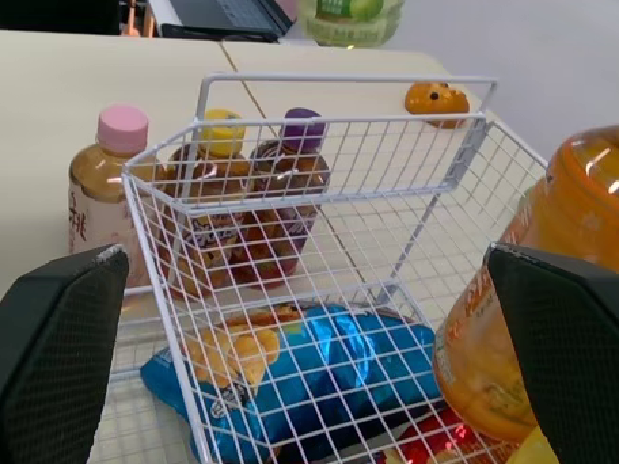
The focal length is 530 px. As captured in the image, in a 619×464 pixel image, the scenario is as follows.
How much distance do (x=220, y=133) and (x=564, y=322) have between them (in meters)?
0.29

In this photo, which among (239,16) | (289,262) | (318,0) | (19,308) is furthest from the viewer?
(239,16)

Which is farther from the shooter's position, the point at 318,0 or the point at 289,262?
the point at 289,262

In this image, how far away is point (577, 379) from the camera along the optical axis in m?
0.08

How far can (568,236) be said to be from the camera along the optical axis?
0.571 feet

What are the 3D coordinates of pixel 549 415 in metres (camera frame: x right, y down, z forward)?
(0.038, 0.029, 0.087)

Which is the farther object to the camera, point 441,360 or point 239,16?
point 239,16

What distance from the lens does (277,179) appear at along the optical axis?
37.9 cm

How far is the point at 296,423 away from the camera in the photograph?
0.30m

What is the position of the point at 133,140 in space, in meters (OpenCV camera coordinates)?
(-0.111, -0.058, 0.325)

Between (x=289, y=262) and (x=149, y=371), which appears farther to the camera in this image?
(x=289, y=262)

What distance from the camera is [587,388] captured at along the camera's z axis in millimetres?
76

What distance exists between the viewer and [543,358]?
0.291 ft

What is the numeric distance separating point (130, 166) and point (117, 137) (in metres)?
0.08

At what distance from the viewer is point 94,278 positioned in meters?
0.08

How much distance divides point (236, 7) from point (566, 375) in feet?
4.33

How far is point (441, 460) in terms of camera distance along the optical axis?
310 mm

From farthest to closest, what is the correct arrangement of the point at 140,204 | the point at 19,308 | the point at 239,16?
the point at 239,16, the point at 140,204, the point at 19,308

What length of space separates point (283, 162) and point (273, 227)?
2.13 inches

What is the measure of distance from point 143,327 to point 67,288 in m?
0.34

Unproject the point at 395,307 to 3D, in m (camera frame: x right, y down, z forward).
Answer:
(0.070, 0.062, 0.448)

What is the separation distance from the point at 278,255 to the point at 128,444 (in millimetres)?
179

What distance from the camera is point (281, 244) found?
0.43 metres
